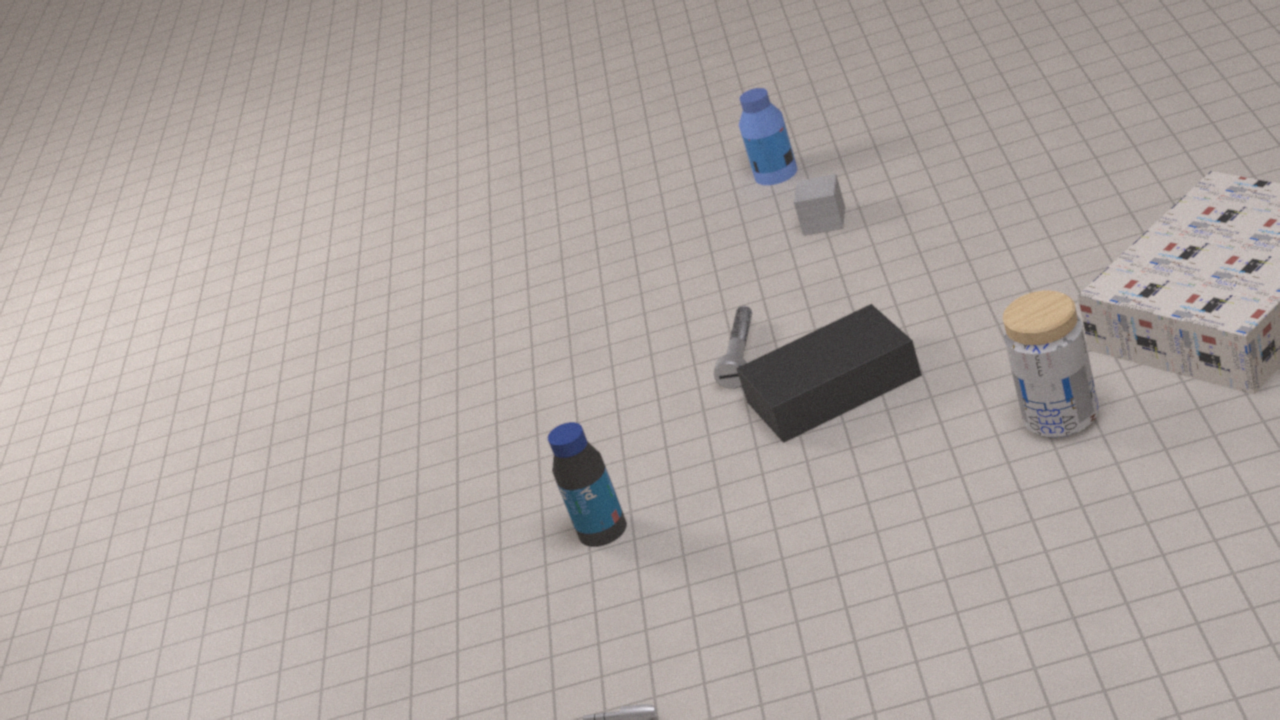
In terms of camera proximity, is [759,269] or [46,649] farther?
[759,269]

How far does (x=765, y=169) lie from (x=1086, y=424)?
0.585m

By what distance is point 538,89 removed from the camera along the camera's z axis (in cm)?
240.1

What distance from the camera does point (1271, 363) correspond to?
1527 millimetres

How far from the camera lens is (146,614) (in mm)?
1716

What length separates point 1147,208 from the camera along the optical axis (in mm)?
1783

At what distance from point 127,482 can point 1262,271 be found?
42.75 inches

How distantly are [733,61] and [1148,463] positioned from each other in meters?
0.963

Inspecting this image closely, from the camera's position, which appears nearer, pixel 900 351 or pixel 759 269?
pixel 900 351

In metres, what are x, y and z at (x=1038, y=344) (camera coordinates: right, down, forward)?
(0.308, -0.012, 1.495)

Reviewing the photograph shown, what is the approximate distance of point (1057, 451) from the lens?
5.033 ft

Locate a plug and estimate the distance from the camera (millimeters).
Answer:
[627,713], 1414 millimeters

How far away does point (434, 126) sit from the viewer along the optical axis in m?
2.401

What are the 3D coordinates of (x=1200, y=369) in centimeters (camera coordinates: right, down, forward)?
(44.8, 0.8, 154.7)

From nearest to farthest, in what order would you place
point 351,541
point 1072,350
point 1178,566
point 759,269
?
1. point 1178,566
2. point 1072,350
3. point 351,541
4. point 759,269

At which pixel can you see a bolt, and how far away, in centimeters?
(734, 350), 174.7 centimeters

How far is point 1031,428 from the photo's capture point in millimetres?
1552

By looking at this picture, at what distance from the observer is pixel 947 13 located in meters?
2.240

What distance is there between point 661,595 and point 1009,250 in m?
0.507
